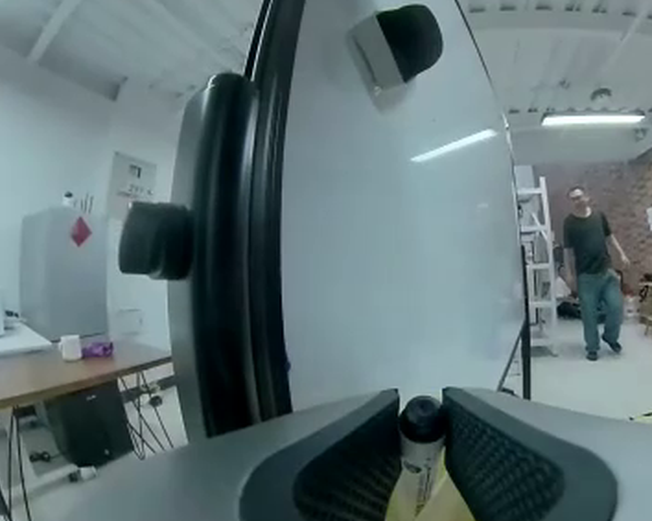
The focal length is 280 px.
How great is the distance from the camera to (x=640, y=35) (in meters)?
0.78

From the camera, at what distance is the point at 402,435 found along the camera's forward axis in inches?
3.86

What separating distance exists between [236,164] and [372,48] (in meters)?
0.14

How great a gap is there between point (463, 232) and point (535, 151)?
3879mm

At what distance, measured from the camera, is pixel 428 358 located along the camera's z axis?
0.23 m

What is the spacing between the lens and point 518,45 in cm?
156.0

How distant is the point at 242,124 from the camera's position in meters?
0.10

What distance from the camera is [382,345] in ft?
0.58

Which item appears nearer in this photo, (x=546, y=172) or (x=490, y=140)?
(x=490, y=140)

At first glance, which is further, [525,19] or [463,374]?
[525,19]

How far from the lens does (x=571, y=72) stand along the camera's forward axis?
1629 millimetres

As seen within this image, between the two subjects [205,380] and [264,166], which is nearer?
[205,380]

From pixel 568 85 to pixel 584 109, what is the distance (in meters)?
0.68

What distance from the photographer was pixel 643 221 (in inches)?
83.53

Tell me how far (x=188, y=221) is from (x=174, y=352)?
0.157 feet

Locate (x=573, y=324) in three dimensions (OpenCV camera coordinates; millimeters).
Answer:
(3333, 992, 2786)

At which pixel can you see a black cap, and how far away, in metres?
(420,424), 0.094 metres

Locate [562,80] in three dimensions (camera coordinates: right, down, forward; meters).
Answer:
(2.226, -1.880, 1.769)
